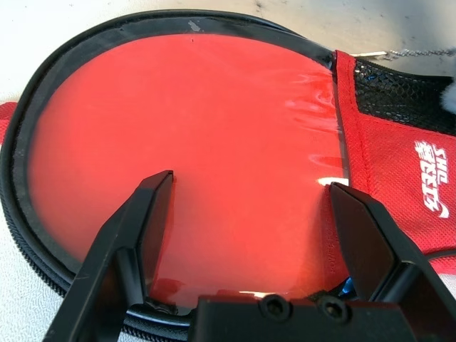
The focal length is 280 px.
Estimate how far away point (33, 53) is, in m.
0.165
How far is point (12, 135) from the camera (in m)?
0.118
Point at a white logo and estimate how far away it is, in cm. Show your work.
Position in the image: (434, 164)
Edges: (429, 144), (441, 218)
Apparent size = √((441 - 429)² + (218 - 144)²) = 75 px
True size ≈ 4.1 cm
Distance = focal length × true size / apparent size = 280 × 4.1 / 75 = 15.3 cm
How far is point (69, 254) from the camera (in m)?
0.105
